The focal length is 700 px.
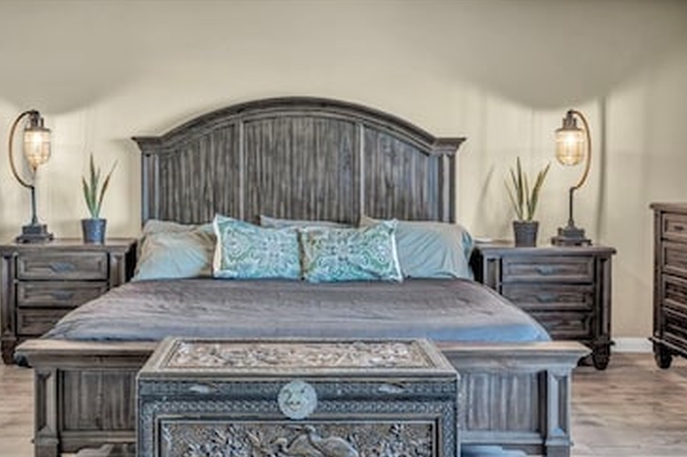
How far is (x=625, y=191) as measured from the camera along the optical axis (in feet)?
17.7

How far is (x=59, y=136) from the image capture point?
5.07 metres

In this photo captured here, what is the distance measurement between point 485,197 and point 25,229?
10.8 ft

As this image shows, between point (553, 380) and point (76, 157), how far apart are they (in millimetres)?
3677

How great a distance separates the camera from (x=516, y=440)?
123 inches

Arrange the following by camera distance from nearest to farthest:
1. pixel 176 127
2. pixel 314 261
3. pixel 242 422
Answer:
pixel 242 422, pixel 314 261, pixel 176 127

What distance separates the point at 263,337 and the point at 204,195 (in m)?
2.08

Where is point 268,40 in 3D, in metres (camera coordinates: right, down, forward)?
(-0.55, -1.39, 5.09)

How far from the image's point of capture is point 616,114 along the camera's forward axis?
535 cm

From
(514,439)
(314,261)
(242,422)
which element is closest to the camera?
(242,422)

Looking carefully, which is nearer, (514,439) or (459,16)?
(514,439)

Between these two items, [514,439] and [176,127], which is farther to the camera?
[176,127]

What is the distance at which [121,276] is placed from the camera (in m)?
4.59

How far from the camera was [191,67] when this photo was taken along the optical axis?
16.7ft

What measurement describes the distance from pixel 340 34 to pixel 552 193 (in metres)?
1.96

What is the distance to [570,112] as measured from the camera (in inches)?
200

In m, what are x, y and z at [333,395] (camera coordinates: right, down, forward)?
(-0.04, 0.56, 2.43)

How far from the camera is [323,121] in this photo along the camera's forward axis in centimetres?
497

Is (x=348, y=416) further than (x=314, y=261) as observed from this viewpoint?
No

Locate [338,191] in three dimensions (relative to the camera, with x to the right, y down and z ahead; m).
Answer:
(-0.04, -0.27, 4.99)

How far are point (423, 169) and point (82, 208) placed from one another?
2.53m

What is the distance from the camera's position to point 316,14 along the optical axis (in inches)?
201

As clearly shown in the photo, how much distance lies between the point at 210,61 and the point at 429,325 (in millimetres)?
2871
